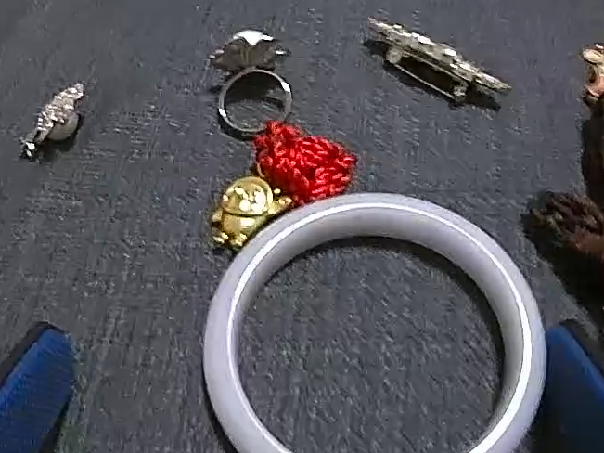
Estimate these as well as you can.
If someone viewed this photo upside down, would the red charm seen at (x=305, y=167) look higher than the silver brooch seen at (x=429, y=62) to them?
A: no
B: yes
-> B: yes
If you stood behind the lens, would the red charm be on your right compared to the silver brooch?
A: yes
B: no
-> B: no
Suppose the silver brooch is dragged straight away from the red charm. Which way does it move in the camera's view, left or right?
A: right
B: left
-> A: right
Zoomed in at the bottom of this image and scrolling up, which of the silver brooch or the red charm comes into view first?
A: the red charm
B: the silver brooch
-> A: the red charm
